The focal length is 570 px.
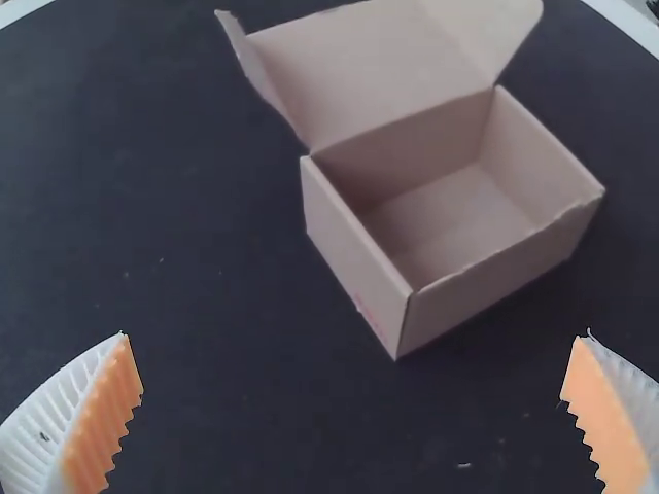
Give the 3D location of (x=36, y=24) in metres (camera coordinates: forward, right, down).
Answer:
(0.661, -0.489, -0.358)

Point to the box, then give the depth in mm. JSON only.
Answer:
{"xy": [442, 237], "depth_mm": 447}

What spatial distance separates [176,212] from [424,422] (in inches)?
10.35

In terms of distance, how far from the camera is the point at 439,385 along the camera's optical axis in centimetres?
38.0

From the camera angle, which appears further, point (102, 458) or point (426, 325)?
point (426, 325)

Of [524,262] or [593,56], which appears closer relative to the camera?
[524,262]

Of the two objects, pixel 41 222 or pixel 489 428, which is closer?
pixel 489 428

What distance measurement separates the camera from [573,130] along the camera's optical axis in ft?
1.747

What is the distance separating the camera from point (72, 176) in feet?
1.577

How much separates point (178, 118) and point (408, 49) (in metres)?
0.239

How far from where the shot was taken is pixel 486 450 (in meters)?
0.354

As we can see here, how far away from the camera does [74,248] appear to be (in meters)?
0.434

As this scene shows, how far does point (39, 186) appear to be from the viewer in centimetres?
47.3

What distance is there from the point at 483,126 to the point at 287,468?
311mm

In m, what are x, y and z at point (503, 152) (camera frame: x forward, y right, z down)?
(0.454, 0.123, -0.087)

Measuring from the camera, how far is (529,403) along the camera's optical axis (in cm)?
37.2

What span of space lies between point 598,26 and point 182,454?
722mm

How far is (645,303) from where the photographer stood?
420 mm
